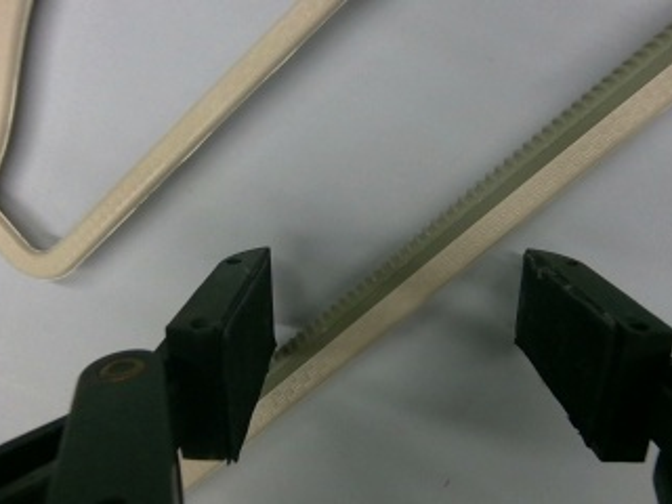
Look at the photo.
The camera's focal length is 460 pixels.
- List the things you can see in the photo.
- Two black gripper fingers, a long strip with a toothed edge, a bent tan piece and a pale grey surface.
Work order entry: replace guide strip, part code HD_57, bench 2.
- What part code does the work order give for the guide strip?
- HD_57
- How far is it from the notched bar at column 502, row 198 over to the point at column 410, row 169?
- 2.2 cm
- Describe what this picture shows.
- Two black gripper fingers are positioned on either side of a long tan and olive-green strip on a pale grey surface, with a bent tan piece at the upper left.
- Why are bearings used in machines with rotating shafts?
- They support the shaft and reduce friction as it turns.
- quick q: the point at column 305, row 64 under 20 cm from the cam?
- yes
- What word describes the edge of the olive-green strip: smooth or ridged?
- Ridged
